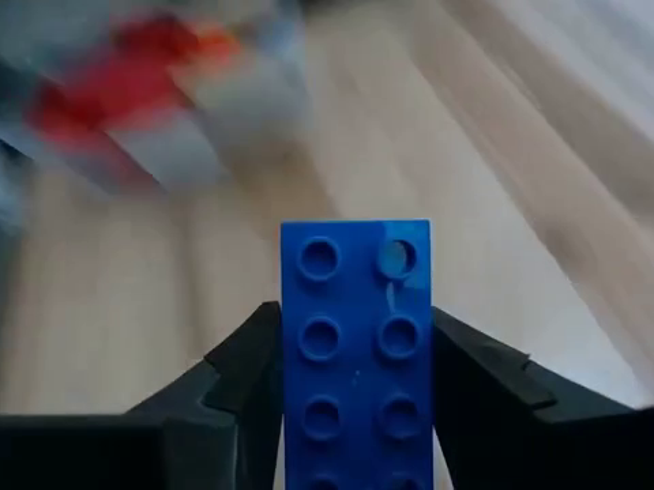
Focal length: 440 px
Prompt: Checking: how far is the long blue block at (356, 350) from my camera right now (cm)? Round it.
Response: 9 centimeters

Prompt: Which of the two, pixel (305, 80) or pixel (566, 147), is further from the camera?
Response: pixel (305, 80)

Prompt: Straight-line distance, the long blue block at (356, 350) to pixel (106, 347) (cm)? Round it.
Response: 20 centimeters

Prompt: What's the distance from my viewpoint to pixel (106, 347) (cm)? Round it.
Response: 24 centimeters

